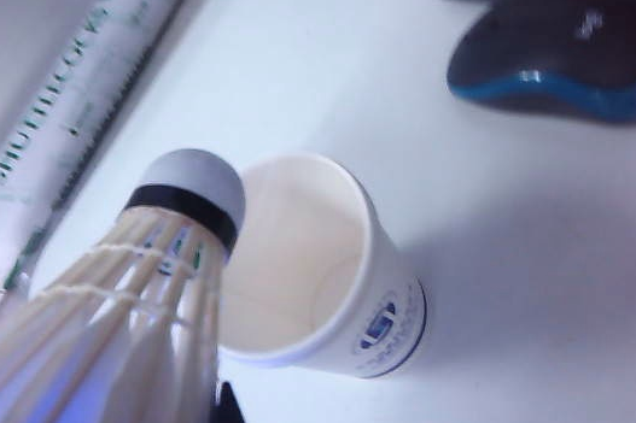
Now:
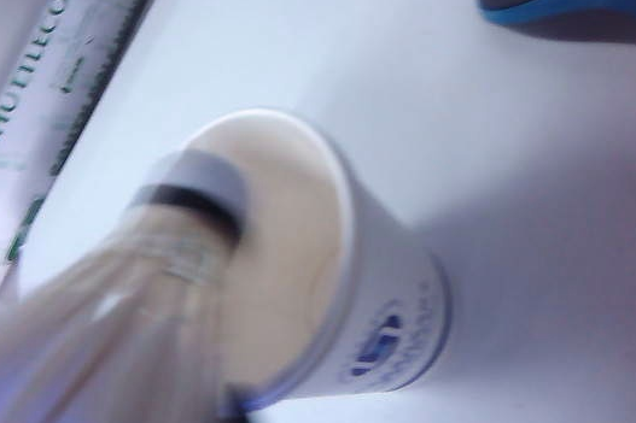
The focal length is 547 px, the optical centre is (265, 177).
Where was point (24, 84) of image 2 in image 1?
[36, 125]
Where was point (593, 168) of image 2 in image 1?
[533, 208]
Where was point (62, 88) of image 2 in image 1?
[71, 130]
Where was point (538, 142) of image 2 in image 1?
[493, 189]
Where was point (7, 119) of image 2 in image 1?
[17, 156]
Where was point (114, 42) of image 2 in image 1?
[120, 92]
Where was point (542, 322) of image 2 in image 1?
[497, 324]
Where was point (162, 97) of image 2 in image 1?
[174, 142]
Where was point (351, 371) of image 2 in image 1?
[361, 343]
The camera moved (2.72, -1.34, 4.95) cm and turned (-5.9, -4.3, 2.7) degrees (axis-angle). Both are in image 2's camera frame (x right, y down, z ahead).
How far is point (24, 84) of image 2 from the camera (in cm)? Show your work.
In image 1: (36, 125)
Lens distortion: small
Corrected for the turn = (36, 125) rotated by (5.9, 4.3, -2.7) degrees = (77, 80)
Parallax in x = 77 − 24 = 53 px
Pixels from centre = 77 − 265 = -188 px
Depth = (focal length × move right − pixels from centre × move ahead) / parallax = (547 × 2.72 − (-188) × 4.95) / 53 = (1487.84 − (-930.6)) / 53 = 2418.44 / 53 = 45.6 cm
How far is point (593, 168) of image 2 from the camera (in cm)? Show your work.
In image 1: (533, 208)
Lens distortion: small
Corrected for the turn = (533, 208) rotated by (5.9, 4.3, -2.7) degrees = (586, 138)
Parallax in y = 138 − 168 = -30 px
Pixels from centre = 138 − 177 = -39 px
Depth = (focal length × move down − pixels from centre × move ahead) / parallax = (547 × (-1.34) − (-39) × 4.95) / (-30) = (-732.98 − (-193.05)) / (-30) = -539.93 / (-30) = 18.0 cm
